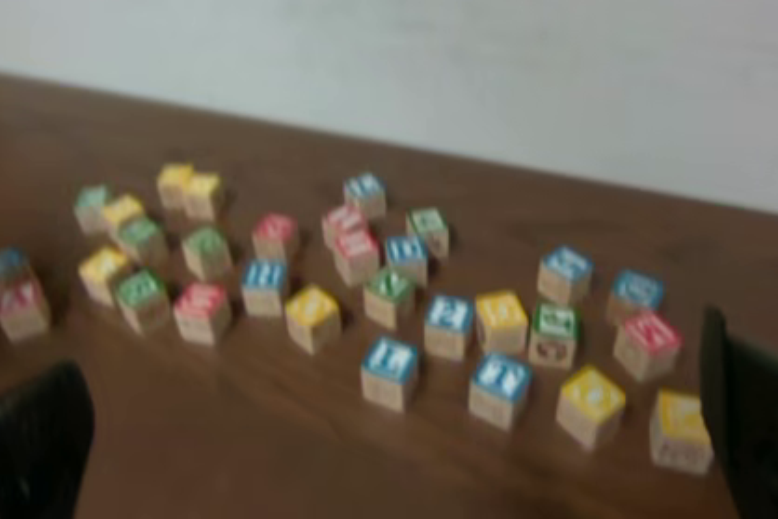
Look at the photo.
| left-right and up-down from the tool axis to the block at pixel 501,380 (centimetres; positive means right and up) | 8, -20 |
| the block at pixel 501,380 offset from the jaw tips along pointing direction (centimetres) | 23 |
